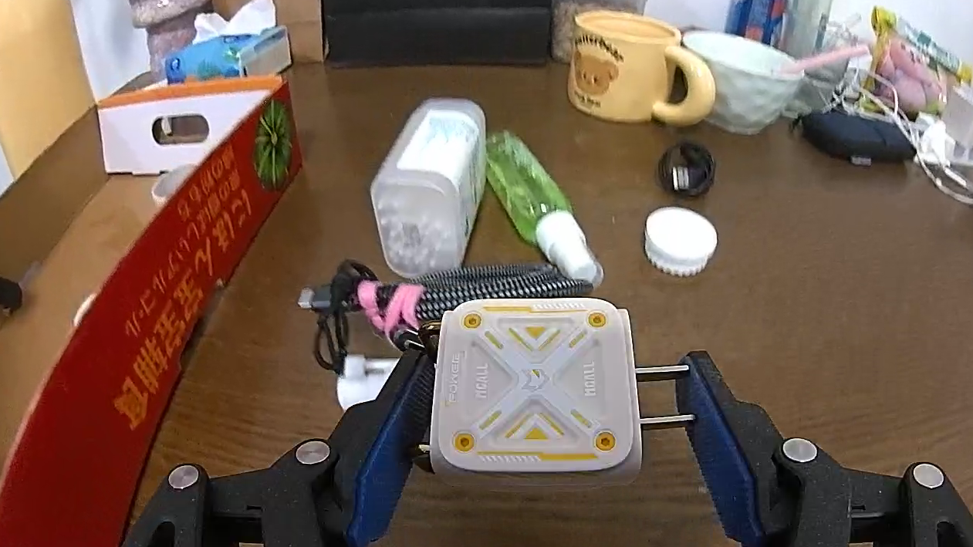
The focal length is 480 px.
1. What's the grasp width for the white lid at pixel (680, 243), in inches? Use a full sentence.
To grasp the white lid at pixel (680, 243), the gripper must open about 1.5 inches.
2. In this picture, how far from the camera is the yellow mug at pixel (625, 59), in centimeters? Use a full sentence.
The yellow mug at pixel (625, 59) lies at roughly 35.8 centimeters from the camera.
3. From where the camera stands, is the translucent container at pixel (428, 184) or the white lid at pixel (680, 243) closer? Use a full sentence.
Comparing the translucent container at pixel (428, 184) and the white lid at pixel (680, 243), the smaller distance from the camera belongs to the translucent container.
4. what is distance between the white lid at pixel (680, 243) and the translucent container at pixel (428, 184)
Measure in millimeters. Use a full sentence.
The 3D distance between the white lid at pixel (680, 243) and the translucent container at pixel (428, 184) comes to 133 millimeters.
